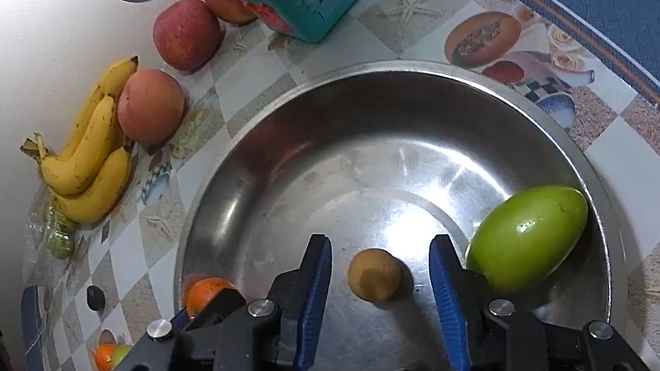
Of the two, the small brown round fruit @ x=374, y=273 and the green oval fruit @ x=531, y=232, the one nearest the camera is the green oval fruit.
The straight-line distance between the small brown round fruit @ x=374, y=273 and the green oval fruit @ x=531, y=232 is 0.07 m.
